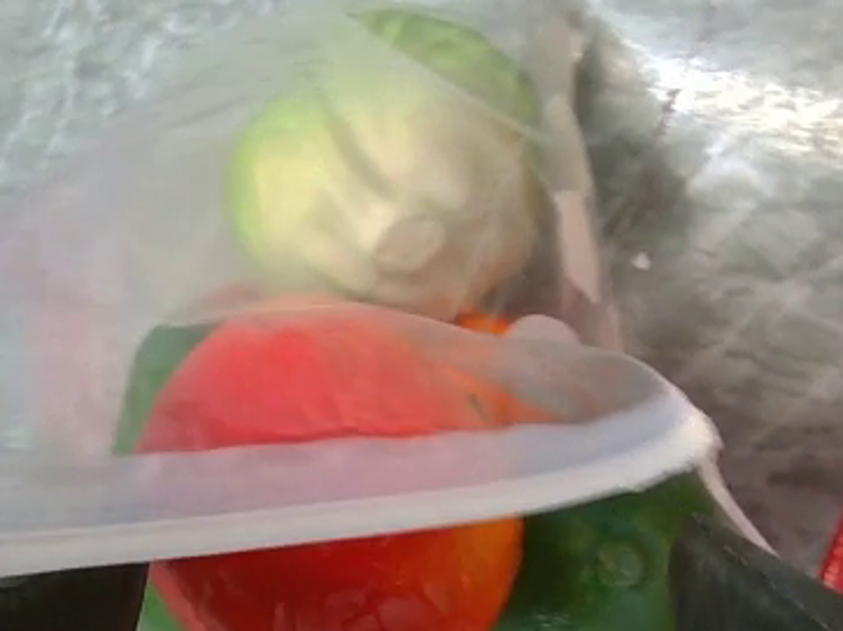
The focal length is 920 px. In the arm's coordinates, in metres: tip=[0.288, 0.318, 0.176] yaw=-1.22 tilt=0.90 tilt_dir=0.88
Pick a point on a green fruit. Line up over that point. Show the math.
Green fruit: pixel (385, 187)
Spot straight below the gripper: (701, 424)
Offset right in the picture ≈ -0.059 m
Offset up in the picture ≈ 0.068 m
Picture right, in the arm's axes = (cos(yaw), sin(yaw)) = (cos(-1.22), sin(-1.22)) = (0.344, -0.939)
Picture up, in the arm's axes = (-sin(yaw), cos(yaw)) = (0.939, 0.344)
Move = offset right · picture right + offset up · picture up = -0.059 · (0.344, -0.939) + 0.068 · (0.939, 0.344) = (0.044, 0.079) m
Target = tip + move = (0.288, 0.318) + (0.044, 0.079) = (0.332, 0.397) m
Distance to move = √(0.044² + 0.079²) = 0.090 m
Lined up before moving (within 0.02 m)? 0.090 ≥ 0.02, so no
